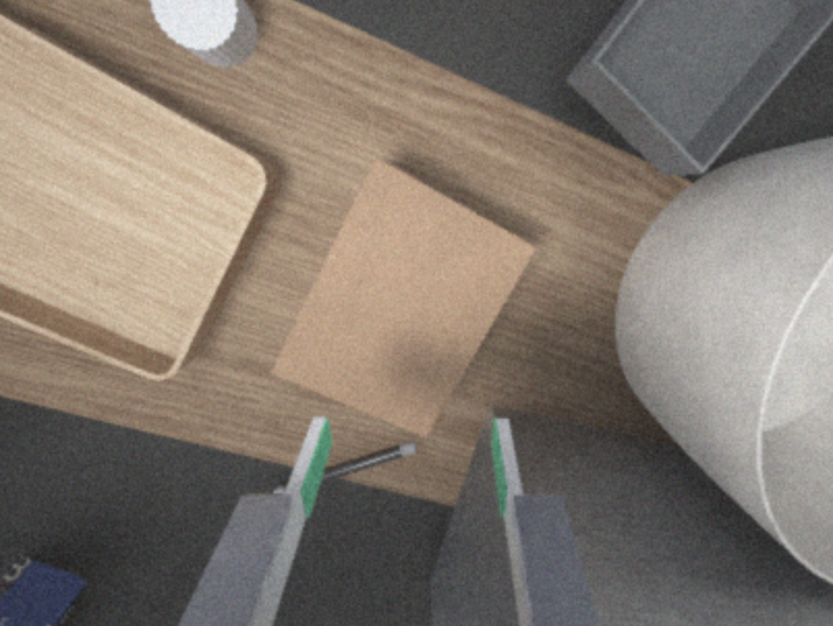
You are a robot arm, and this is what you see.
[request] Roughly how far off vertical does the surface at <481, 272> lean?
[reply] approx. 90°
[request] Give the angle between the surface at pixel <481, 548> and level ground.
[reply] approx. 90°
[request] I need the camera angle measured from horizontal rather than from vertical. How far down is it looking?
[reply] approx. 74°
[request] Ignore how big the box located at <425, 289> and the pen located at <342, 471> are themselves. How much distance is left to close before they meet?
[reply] approx. 0.035 meters
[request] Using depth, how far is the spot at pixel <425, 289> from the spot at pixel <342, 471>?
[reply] approx. 0.165 meters
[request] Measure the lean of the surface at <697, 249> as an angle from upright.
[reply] approx. 2°
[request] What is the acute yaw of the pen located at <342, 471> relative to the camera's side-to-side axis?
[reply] approx. 18°
